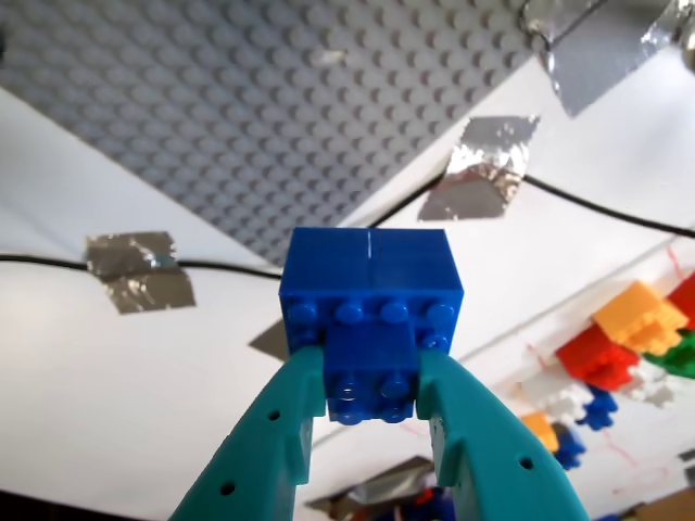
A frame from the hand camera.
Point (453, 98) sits 15 centimeters from the camera.
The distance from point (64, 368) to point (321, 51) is 19 centimeters.
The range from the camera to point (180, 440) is 27 centimeters.
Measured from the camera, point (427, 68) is 14 centimeters away.
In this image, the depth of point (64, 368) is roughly 21 centimeters.
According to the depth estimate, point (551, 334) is 26 centimeters from the camera.
